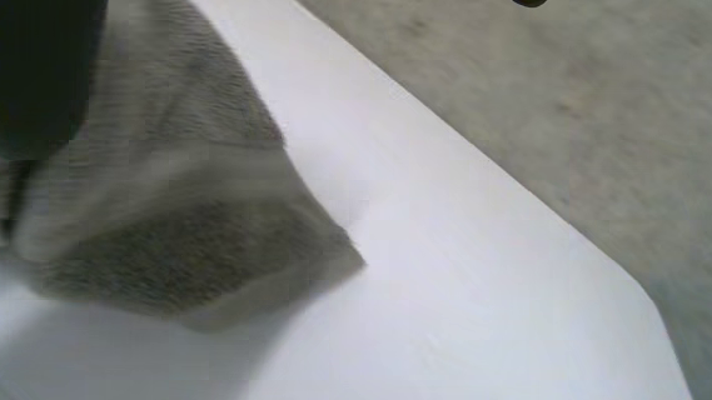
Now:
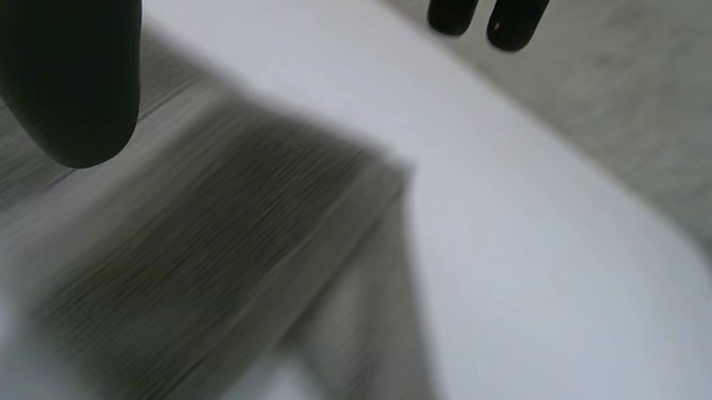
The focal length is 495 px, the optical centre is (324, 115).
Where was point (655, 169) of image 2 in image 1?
[605, 216]
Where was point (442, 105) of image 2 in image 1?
[401, 149]
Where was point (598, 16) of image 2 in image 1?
[555, 66]
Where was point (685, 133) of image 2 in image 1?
[634, 182]
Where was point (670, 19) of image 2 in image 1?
[621, 73]
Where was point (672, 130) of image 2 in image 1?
[622, 179]
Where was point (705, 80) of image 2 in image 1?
[652, 133]
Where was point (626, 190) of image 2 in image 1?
[578, 236]
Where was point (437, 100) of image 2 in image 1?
[396, 144]
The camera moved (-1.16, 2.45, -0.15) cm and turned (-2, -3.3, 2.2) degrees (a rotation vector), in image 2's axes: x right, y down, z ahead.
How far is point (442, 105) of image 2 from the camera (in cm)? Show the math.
Match in image 1: (401, 149)
Lens distortion: small
With the camera's turn undone = (401, 149) rotated by (2, 3.3, -2.2) degrees = (431, 128)
Disparity in y = 128 − 105 = 23 px
Pixels from centre = 128 − 115 = 13 px
Depth = (focal length × move down − pixels from centre × move ahead) ÷ disparity = (495 × 2.45 − 13 × (-0.15)) ÷ 23 = (1212.75 − (-1.95)) ÷ 23 = 1214.7 ÷ 23 = 52.8 cm
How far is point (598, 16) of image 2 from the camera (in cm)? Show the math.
Match in image 1: (555, 66)
Lens distortion: small
With the camera's turn undone = (555, 66) rotated by (2, 3.3, -2.2) degrees = (589, 37)
Disparity in y = 37 − 16 = 21 px
Pixels from centre = 37 − 115 = -78 px
Depth = (focal length × move down − pixels from centre × move ahead) ÷ disparity = (495 × 2.45 − (-78) × (-0.15)) ÷ 21 = (1212.75 − 11.7) ÷ 21 = 1201.05 ÷ 21 = 57.2 cm
